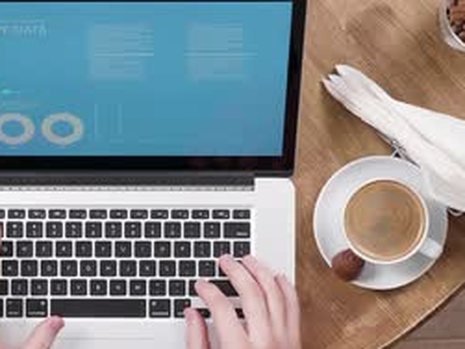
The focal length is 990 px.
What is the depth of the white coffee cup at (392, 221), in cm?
106.9
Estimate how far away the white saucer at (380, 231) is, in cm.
108.2
